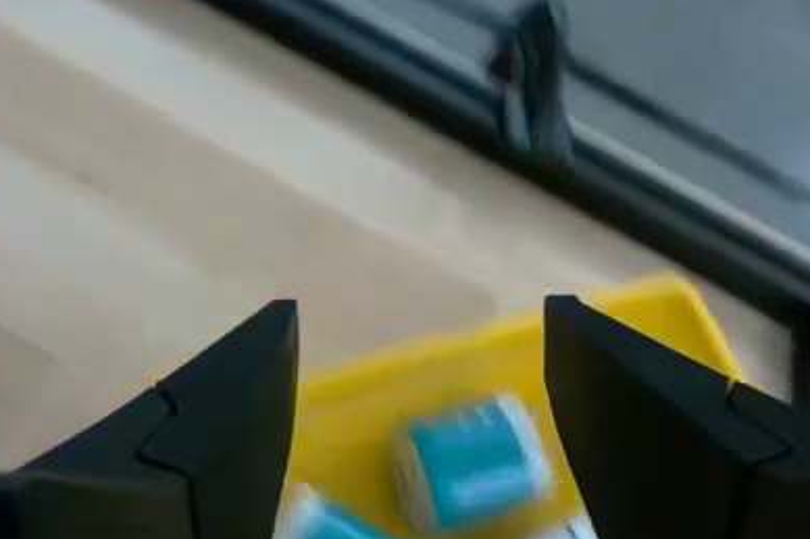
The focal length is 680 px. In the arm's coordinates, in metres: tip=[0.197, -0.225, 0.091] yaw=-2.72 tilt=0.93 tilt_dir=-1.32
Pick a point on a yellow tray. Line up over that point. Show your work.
Yellow tray: pixel (442, 371)
Spot straight below the gripper: (329, 463)
Error right in the picture ≈ 0.034 m
Error up in the picture ≈ 0.029 m
Picture right, in the arm's axes = (cos(yaw), sin(yaw)) = (cos(-2.72), sin(-2.72)) = (-0.912, -0.409)
Picture up, in the arm's axes = (-sin(yaw), cos(yaw)) = (0.409, -0.912)
Move = error right × picture right + error up × picture up = 0.034 × (-0.912, -0.409) + 0.029 × (0.409, -0.912) = (-0.019, -0.040) m
New position = tip + move = (0.197, -0.225) + (-0.019, -0.040) = (0.178, -0.265) m
Length of the move = √((-0.019)² + (-0.040)²) = 0.044 m
Lined up before moving (within 0.02 m)? 0.044 ≥ 0.02, so no
